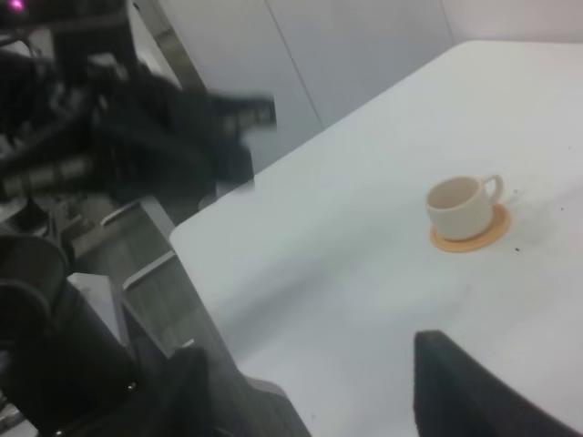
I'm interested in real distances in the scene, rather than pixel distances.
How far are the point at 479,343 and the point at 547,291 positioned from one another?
67mm

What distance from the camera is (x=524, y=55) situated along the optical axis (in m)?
0.767

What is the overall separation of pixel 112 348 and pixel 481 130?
1.526 ft

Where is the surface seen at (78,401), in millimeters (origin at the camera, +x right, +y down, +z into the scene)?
(-155, 132, 407)

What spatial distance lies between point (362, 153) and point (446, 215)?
0.262 metres

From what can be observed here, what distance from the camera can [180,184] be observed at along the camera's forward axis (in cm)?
30.6

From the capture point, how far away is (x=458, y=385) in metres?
0.091

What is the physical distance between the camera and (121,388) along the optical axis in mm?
432

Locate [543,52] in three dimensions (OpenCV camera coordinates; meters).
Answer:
(0.345, -0.231, 0.754)

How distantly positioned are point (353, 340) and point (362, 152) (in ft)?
1.102

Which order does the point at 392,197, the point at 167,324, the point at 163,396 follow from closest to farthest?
1. the point at 163,396
2. the point at 392,197
3. the point at 167,324

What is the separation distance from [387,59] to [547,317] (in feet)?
2.451

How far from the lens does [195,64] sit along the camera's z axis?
4.671 ft

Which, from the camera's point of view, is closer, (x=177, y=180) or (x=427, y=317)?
(x=177, y=180)

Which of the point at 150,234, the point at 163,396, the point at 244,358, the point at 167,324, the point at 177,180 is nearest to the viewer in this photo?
the point at 163,396

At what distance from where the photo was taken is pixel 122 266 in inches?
93.20

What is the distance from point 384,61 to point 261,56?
37.7 centimetres

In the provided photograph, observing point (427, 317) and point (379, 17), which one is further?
point (379, 17)

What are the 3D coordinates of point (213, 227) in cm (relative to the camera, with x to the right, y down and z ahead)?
(-9.9, 0.7, 71.5)

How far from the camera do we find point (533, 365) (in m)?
0.361

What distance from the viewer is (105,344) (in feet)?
1.403

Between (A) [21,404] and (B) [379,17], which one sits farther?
(B) [379,17]

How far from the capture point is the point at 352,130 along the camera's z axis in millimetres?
790
